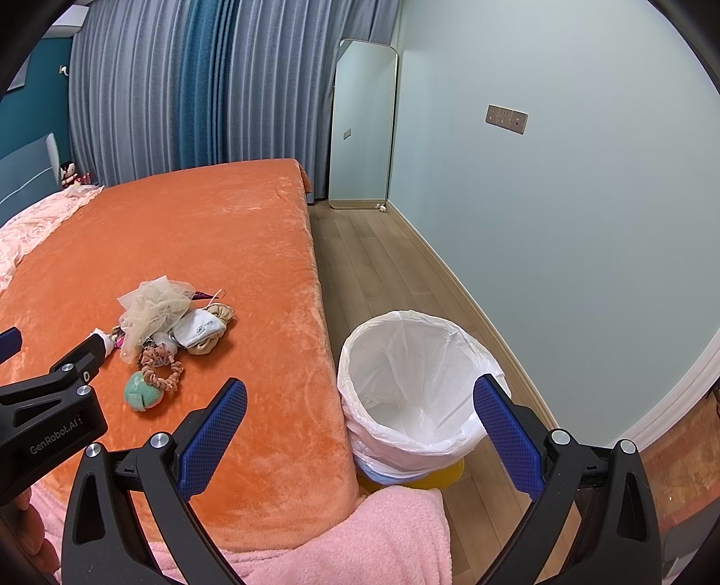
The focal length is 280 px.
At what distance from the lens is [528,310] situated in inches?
37.33

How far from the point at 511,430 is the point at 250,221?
838 mm

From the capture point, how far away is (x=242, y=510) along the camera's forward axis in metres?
0.228

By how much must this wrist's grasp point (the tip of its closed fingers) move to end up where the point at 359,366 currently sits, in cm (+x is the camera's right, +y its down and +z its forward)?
(-0.5, 7.0, 32.7)

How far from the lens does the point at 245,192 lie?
37.90 inches

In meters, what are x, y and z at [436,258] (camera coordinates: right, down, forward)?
(0.433, -0.255, 1.575)

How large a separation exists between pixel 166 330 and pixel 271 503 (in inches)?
11.58

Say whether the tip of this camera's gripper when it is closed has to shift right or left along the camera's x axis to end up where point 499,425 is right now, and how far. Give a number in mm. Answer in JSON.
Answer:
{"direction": "right", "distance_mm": 50}

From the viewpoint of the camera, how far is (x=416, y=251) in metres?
1.709

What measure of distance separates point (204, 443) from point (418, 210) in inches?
72.66

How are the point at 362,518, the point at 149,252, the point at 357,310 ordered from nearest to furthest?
the point at 362,518
the point at 149,252
the point at 357,310

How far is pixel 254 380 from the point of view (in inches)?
14.52

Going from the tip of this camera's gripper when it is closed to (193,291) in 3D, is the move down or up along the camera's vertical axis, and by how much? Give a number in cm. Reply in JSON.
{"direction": "up", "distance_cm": 5.6}

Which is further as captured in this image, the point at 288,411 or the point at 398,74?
the point at 398,74

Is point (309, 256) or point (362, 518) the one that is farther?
point (309, 256)

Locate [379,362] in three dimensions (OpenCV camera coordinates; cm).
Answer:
(3.2, 10.8, 49.6)

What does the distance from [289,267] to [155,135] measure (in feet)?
6.598

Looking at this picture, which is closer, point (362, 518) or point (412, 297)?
point (362, 518)

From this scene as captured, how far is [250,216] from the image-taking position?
79.3 cm

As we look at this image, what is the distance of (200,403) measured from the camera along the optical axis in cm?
32.3

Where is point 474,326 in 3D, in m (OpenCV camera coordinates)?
(0.530, 0.111, 1.239)

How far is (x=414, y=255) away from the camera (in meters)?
1.676

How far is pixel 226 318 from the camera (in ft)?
1.400

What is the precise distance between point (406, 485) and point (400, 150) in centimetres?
210.4

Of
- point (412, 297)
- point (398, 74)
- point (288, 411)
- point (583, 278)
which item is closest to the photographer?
point (288, 411)

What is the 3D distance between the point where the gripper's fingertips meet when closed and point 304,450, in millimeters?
235

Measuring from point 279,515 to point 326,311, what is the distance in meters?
1.002
